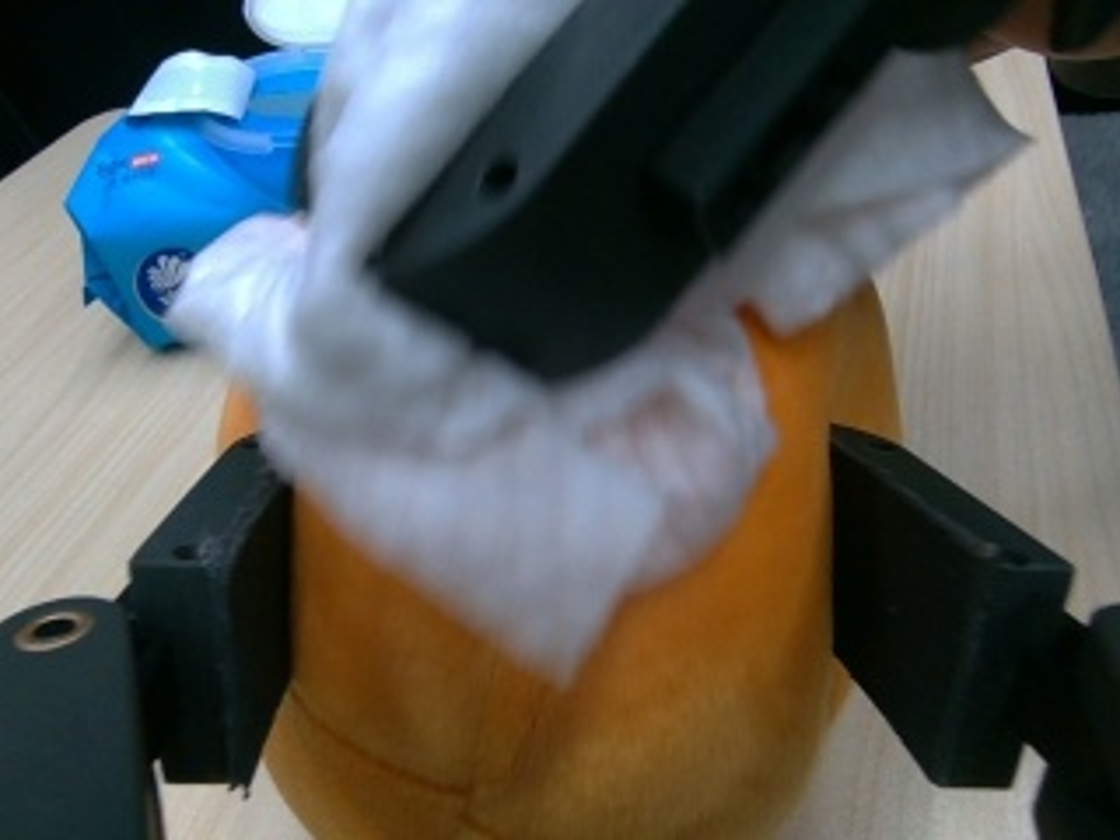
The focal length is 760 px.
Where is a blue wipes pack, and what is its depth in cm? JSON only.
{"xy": [187, 166], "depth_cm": 27.3}
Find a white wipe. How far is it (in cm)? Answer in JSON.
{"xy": [547, 498], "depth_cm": 7.3}
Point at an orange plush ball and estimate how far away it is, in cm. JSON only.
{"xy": [432, 743], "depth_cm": 8.5}
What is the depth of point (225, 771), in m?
0.068
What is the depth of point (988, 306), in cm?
23.0
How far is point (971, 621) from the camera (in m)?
0.068
